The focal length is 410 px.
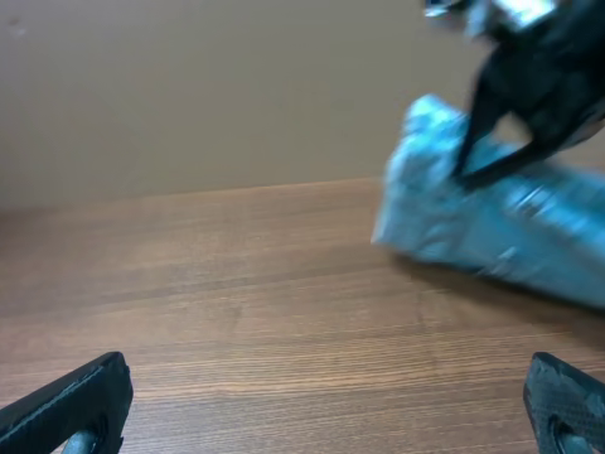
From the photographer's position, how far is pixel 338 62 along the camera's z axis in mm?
537

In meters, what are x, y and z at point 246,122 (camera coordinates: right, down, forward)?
(-0.078, -0.147, 0.585)

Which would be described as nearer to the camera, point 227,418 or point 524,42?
point 524,42

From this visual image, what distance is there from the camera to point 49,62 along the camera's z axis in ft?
1.822

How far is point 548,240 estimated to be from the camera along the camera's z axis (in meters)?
0.289

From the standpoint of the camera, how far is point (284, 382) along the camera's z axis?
306mm

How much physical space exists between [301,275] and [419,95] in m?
0.311

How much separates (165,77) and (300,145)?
0.660ft

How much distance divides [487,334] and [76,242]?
19.54 inches

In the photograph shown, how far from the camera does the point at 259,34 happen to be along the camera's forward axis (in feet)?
1.722

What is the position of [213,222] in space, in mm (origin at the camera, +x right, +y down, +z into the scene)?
(-116, -6, 548)

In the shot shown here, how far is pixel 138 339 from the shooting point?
0.370 meters

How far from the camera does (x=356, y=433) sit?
0.263 meters

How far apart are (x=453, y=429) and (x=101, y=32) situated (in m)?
0.585

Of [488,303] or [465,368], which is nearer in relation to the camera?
[465,368]

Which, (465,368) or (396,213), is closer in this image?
(465,368)

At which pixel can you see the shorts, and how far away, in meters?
(558,240), 0.281 meters

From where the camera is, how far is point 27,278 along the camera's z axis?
0.483 metres
